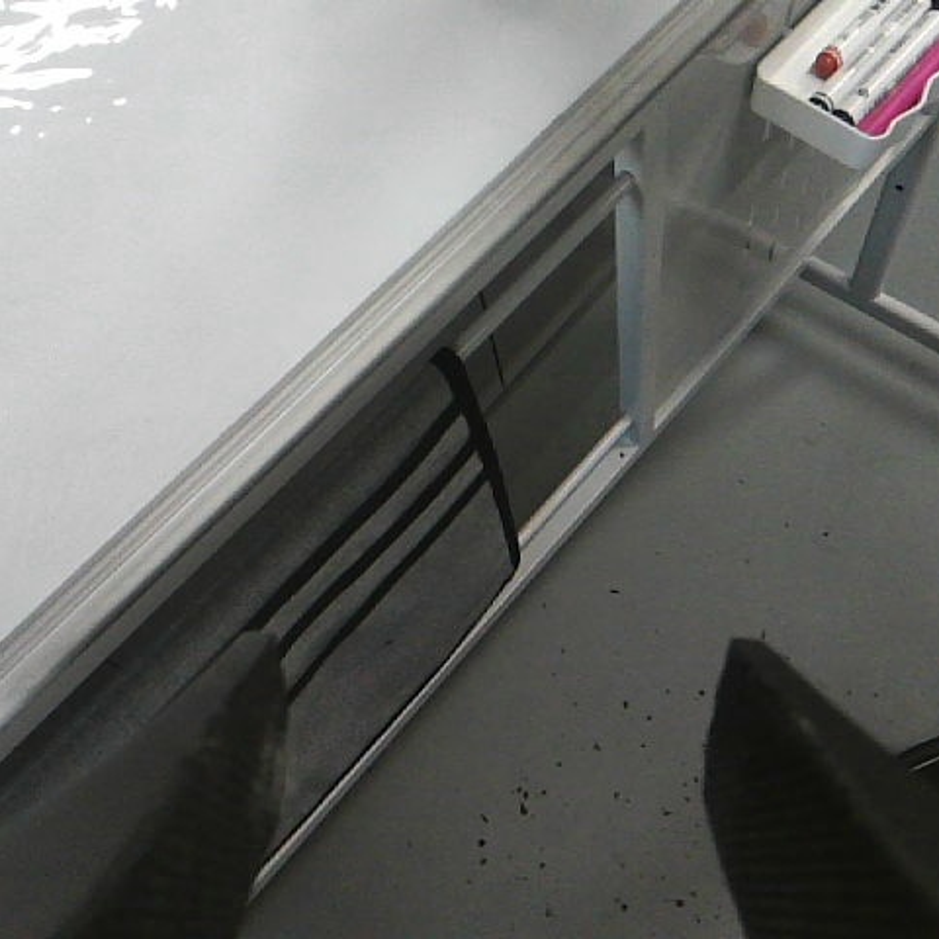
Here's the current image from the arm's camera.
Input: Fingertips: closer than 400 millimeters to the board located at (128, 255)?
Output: yes
